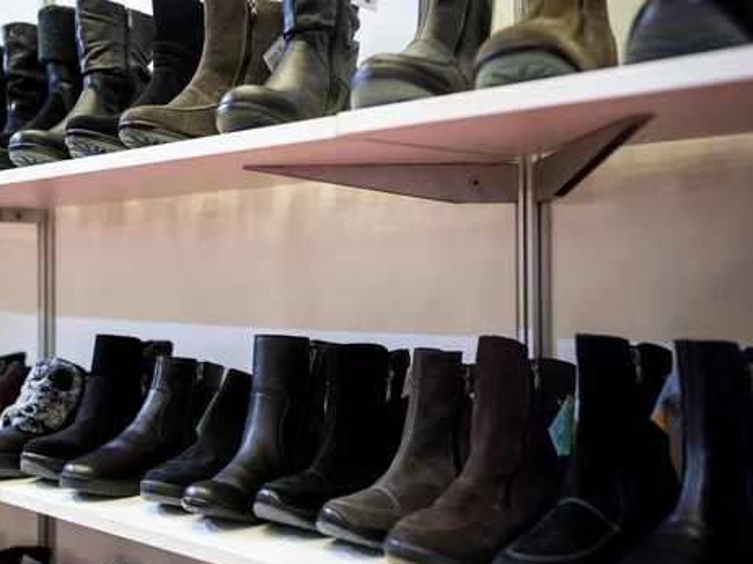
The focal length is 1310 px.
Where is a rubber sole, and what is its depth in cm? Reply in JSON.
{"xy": [522, 69], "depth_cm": 113.6}
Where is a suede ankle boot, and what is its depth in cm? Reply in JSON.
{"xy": [600, 480], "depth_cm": 119.0}
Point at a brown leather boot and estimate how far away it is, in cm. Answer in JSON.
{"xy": [493, 470], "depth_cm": 124.8}
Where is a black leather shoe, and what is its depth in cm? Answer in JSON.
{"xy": [703, 514], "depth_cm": 112.0}
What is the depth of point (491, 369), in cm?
127.9
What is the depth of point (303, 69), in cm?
143.0
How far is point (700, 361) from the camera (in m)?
1.138
